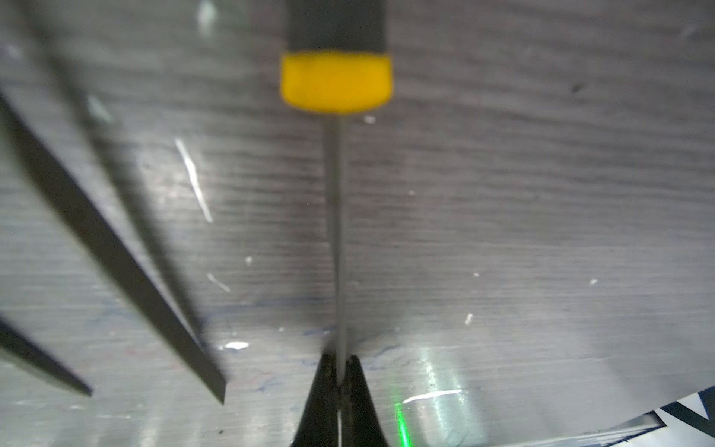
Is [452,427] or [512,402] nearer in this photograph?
[512,402]

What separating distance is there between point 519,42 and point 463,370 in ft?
0.407

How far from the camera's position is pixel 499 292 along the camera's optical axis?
0.259 feet

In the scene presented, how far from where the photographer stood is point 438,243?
6.1 cm

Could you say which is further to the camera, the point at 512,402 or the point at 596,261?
the point at 512,402

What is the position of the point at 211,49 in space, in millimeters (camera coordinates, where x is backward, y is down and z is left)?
(-35, -23, 18)

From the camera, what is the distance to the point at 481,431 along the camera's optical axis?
202 mm

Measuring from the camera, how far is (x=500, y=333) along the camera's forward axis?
97mm

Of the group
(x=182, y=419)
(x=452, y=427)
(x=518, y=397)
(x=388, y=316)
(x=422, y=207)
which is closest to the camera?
(x=422, y=207)

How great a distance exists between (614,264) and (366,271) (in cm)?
7.6

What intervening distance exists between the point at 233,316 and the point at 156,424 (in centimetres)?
9.2

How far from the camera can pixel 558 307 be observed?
88 mm

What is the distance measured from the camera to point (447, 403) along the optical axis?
0.146 m

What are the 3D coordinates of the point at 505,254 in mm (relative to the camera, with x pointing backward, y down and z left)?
(-67, 7, -43)

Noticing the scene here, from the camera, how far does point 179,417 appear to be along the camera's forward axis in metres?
0.110

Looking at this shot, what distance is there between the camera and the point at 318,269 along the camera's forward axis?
0.062 meters

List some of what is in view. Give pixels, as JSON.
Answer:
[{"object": "outermost file", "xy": [335, 83]}]
